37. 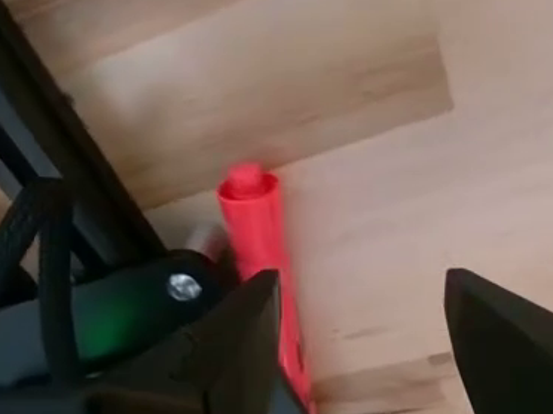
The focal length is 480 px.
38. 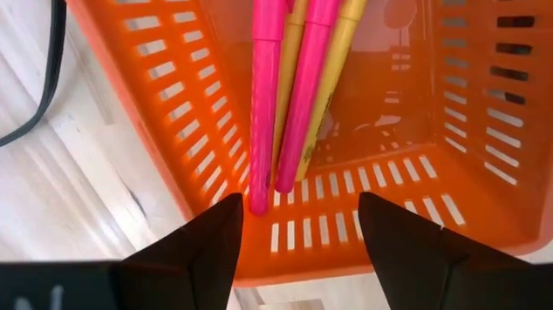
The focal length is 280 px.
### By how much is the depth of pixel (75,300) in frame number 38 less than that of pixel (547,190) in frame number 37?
10.1 cm

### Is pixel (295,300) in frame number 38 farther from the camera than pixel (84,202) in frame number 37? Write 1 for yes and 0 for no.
1

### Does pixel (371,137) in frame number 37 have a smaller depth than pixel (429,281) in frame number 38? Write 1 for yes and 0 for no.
0

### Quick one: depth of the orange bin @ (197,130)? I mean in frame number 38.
10.3 cm

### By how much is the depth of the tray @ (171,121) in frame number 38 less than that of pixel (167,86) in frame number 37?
4.7 cm

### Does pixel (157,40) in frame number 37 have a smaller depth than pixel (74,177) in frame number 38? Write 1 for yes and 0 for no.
1

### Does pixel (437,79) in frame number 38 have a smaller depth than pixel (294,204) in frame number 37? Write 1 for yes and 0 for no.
1

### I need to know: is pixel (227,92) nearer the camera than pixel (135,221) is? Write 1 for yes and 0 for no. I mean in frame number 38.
1

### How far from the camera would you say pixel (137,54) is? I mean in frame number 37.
13.3 cm

